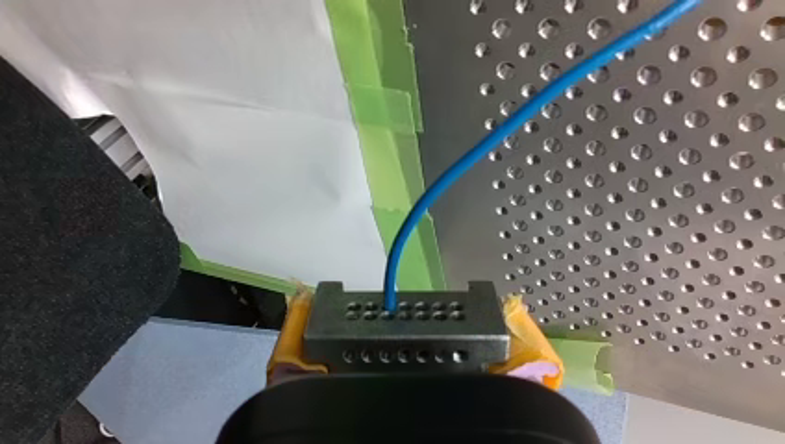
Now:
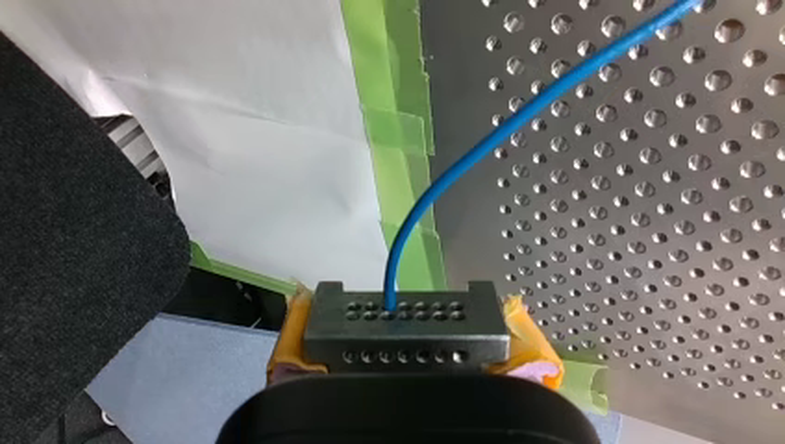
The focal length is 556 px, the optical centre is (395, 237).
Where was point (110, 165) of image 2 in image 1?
[93, 167]
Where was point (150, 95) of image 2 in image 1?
[130, 91]
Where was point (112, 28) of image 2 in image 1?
[87, 23]
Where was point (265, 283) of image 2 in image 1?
[258, 282]
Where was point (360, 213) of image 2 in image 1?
[350, 200]
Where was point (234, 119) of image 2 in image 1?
[216, 110]
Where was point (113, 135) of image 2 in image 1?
[96, 137]
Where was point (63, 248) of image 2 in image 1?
[49, 254]
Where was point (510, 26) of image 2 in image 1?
out of view
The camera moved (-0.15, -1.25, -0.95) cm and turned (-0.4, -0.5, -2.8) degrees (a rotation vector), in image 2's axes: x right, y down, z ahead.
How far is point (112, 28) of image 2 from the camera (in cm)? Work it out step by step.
Match in image 1: (87, 23)
Lens distortion: small
Without the rotation = (87, 23) rotated by (0.4, 0.5, 2.8) degrees = (103, 5)
Parallax in y = 5 - 28 = -23 px
Pixels from centre = 5 - 237 = -232 px
Depth = (focal length · move down - pixels from centre · move ahead) / parallax = (556 · (-1.25) - (-232) · (-0.95)) / (-23) = (-695 - 220.4) / (-23) = -915.4 / (-23) = 39.8 cm
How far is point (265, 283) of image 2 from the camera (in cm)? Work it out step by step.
Match in image 1: (258, 282)
Lens distortion: small
Without the rotation = (258, 282) rotated by (0.4, 0.5, 2.8) degrees = (261, 271)
Parallax in y = 271 - 283 = -12 px
Pixels from centre = 271 - 237 = 34 px
Depth = (focal length · move down - pixels from centre · move ahead) / parallax = (556 · (-1.25) - 34 · (-0.95)) / (-12) = (-695 - (-32.3)) / (-12) = -662.7 / (-12) = 55.2 cm
